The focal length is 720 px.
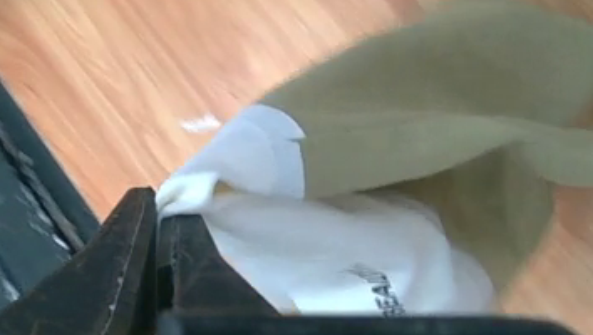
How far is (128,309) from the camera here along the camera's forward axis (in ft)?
0.29

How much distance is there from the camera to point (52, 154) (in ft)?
1.78

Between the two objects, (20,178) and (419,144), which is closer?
(419,144)

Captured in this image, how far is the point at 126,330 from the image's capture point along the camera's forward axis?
85 millimetres

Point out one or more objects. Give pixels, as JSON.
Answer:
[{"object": "olive cloth", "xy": [443, 109]}]

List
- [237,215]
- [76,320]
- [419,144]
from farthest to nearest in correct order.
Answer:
[419,144] → [237,215] → [76,320]

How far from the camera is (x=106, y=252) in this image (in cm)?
10.7

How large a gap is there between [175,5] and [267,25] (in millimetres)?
72

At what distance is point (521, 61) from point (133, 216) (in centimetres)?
27.1

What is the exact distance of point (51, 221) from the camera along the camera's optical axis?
54.9 centimetres

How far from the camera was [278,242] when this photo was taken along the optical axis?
172 mm

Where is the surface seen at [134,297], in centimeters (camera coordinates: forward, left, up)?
(9.4, 2.1, -1.7)

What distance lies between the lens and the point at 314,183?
0.18 meters

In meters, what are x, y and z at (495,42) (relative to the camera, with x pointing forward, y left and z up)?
(0.346, -0.090, 0.058)

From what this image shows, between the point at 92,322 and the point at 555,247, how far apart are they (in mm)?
394

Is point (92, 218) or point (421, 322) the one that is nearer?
point (421, 322)

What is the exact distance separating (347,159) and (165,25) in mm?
349

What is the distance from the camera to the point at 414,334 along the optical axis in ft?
0.12
